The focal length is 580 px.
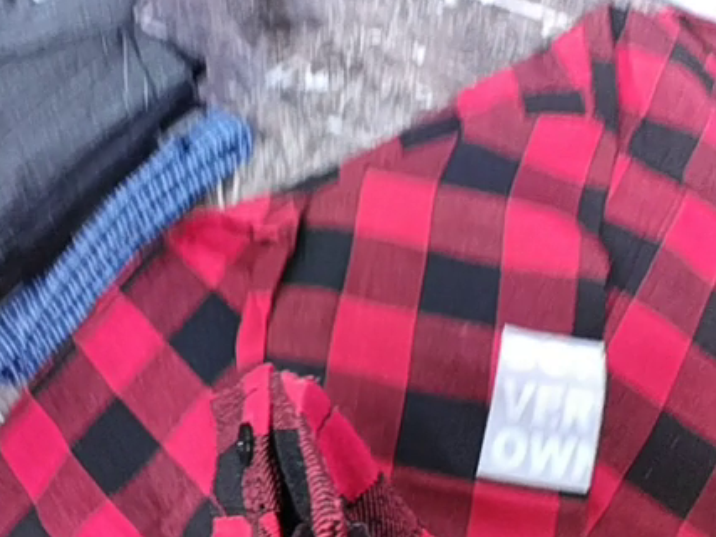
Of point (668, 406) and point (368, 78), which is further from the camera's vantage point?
point (368, 78)

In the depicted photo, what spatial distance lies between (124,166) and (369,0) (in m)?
0.22

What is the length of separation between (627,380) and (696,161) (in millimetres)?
145

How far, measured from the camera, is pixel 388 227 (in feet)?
0.96

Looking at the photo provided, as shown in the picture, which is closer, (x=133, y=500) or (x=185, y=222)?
(x=133, y=500)

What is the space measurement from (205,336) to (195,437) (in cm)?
5.3

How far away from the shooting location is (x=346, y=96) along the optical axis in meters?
0.35

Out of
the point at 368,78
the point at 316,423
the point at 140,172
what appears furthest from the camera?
the point at 368,78

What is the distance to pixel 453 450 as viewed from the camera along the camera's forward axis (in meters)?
0.24

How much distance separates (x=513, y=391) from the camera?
249 mm

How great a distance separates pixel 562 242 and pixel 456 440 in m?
0.11

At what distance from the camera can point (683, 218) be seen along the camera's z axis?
0.939ft

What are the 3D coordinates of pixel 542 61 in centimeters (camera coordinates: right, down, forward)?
(11.3, -12.4, 32.1)

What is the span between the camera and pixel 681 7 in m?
0.38

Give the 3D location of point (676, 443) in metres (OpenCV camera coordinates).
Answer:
(0.151, 0.083, 0.236)

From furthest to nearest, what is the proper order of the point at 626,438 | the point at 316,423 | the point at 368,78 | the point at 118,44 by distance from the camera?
the point at 368,78
the point at 118,44
the point at 626,438
the point at 316,423

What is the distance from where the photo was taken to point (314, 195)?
305mm

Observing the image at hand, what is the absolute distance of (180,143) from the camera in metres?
0.31

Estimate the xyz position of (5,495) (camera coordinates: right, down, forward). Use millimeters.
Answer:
(-191, 126, 256)

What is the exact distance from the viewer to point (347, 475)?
0.10 m

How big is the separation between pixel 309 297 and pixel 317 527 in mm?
197

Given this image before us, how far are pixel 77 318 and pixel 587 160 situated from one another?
0.30m

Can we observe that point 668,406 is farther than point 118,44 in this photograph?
No
